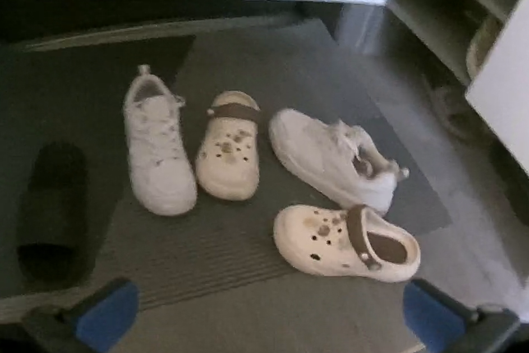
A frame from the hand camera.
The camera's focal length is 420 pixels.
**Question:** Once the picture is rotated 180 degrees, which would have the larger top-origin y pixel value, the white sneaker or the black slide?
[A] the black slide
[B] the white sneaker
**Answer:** B

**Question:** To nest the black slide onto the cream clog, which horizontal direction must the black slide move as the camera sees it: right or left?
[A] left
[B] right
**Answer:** B

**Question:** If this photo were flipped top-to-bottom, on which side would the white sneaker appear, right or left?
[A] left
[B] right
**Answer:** A

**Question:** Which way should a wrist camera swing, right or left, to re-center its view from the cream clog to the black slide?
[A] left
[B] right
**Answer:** A

